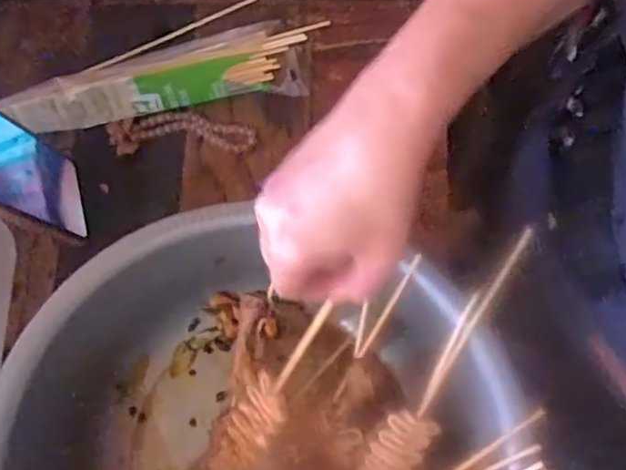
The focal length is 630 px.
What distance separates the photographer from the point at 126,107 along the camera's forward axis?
53.1 cm

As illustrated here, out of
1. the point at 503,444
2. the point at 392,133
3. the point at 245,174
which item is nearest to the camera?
the point at 392,133

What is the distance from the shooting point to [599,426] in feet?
1.176

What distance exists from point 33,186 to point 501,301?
332 mm

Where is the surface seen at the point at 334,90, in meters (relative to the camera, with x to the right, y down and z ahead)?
(0.018, -0.124, 0.537)

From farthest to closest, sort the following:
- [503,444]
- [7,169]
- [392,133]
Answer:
[7,169]
[503,444]
[392,133]

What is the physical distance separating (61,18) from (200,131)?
7.15 inches

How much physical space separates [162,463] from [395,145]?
12.33 inches

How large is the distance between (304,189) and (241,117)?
0.257m

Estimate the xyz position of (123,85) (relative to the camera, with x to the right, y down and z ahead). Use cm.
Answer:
(-15.3, -12.1, 50.8)

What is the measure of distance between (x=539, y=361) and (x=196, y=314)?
0.821ft

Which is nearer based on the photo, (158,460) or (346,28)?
(158,460)

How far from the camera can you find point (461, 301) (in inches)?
15.41

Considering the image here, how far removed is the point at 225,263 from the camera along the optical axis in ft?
1.492

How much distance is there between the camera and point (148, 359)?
482 millimetres

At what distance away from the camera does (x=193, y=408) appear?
18.69 inches

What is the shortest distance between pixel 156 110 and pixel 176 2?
0.115 meters

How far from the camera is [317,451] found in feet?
1.402

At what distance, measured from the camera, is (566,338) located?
373mm

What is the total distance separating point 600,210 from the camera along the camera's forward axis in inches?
12.80

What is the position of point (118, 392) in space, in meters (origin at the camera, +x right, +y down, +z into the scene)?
(-0.145, 0.117, 0.472)

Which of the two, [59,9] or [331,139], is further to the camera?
[59,9]

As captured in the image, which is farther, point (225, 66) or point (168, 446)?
point (225, 66)
